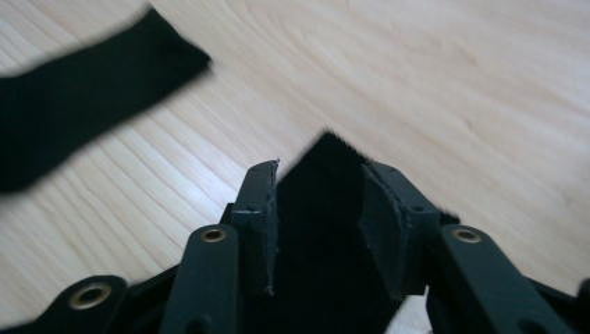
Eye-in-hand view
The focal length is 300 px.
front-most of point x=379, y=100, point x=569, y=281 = point x=569, y=281
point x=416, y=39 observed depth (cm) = 20.1
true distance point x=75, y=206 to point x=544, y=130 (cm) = 24.0
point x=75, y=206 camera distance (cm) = 13.7
